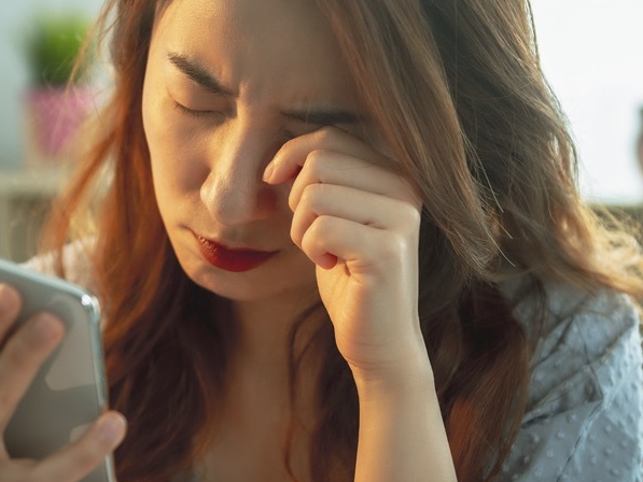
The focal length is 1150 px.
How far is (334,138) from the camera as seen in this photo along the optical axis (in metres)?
0.95

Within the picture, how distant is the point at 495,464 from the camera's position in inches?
43.3

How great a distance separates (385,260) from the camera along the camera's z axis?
0.92 metres

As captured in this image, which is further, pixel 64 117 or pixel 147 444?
pixel 64 117

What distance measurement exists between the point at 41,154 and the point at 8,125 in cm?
44

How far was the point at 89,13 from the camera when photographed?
108 inches

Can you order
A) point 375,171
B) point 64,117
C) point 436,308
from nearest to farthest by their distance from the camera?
point 375,171
point 436,308
point 64,117

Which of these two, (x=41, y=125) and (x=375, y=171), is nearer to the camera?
(x=375, y=171)

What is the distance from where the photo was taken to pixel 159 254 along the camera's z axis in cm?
122

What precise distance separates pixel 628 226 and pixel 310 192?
1.25 meters

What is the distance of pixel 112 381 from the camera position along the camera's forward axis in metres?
1.23

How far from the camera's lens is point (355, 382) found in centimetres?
106

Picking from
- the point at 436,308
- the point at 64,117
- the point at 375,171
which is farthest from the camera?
the point at 64,117

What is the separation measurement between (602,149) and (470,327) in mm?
1644

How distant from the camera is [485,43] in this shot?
1.01 metres

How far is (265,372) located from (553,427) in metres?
0.30

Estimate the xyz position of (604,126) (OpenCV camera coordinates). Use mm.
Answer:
(645, -264, 2686)

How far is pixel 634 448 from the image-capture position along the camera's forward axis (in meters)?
1.14

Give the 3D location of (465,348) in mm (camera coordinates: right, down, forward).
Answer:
(140, 104, 1150)

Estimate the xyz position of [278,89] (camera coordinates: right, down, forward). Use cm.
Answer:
(-4, -12, 94)

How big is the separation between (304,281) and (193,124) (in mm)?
190

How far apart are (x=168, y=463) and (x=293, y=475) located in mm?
130

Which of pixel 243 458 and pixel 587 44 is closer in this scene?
pixel 243 458
